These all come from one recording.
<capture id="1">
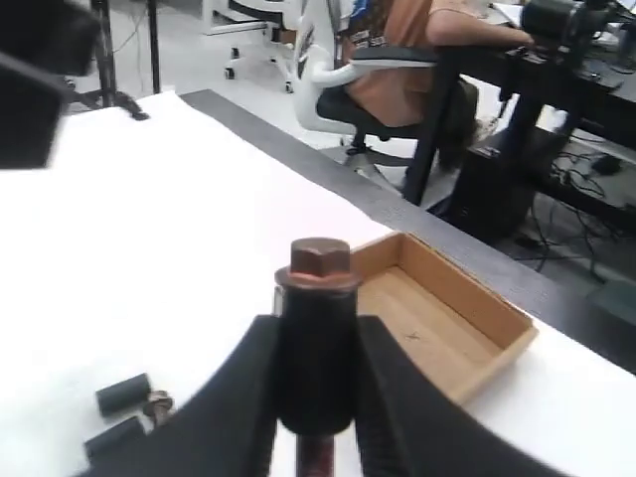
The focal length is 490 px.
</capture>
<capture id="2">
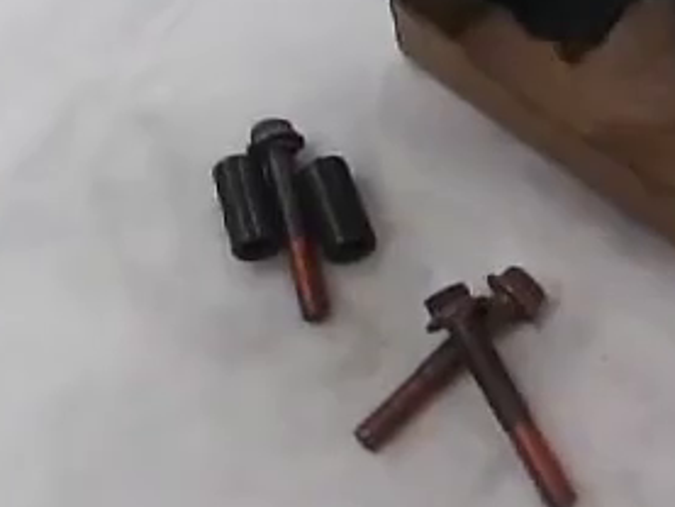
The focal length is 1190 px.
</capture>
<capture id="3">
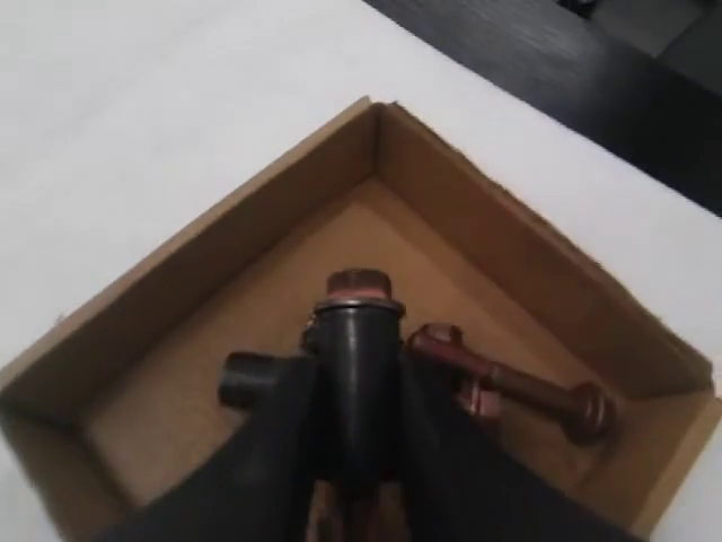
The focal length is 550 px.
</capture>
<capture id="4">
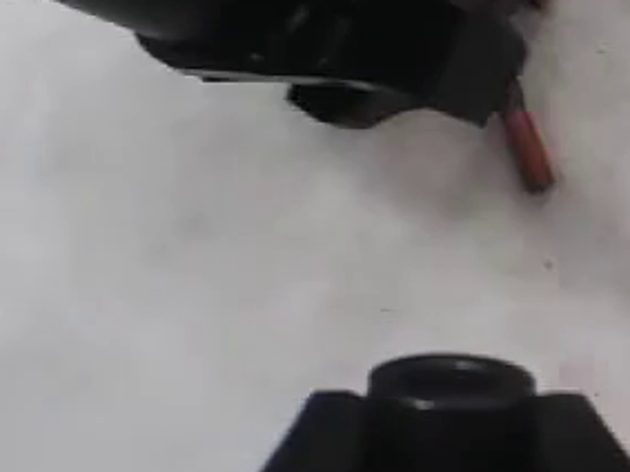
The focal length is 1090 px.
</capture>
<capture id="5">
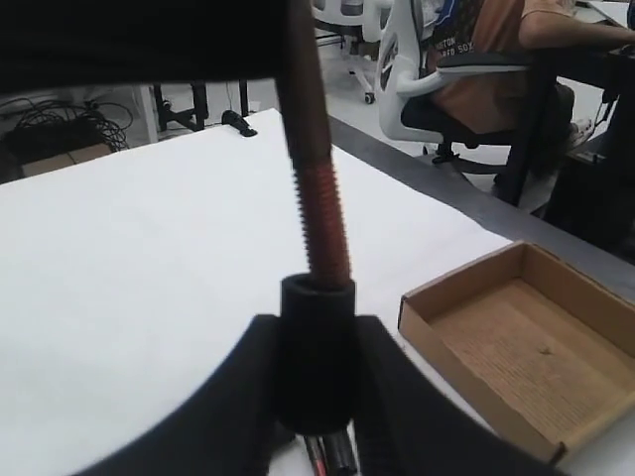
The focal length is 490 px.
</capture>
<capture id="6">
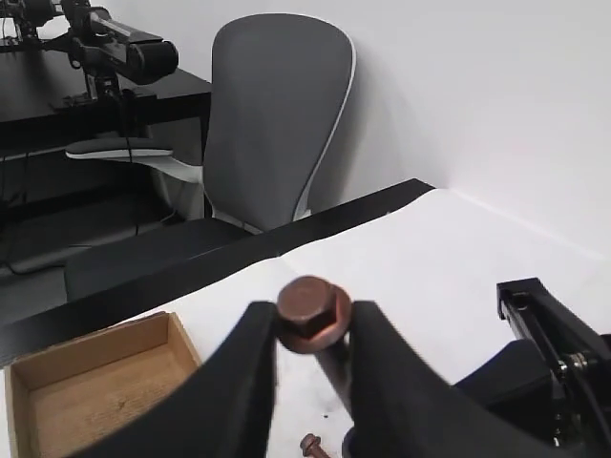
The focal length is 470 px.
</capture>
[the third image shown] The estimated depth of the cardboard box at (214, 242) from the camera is 196 mm.
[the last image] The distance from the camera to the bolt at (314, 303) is 109 mm.
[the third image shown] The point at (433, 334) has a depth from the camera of 193 mm.
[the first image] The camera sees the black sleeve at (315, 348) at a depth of 105 mm.
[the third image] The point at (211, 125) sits 256 mm from the camera.
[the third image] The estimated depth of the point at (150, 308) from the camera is 190 mm.
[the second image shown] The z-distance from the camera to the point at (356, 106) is 430 mm.
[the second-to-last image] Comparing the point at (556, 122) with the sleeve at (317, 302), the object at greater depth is the point at (556, 122).
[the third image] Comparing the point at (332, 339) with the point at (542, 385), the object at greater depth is the point at (542, 385).
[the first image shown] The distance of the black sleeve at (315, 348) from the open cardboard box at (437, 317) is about 362 mm.
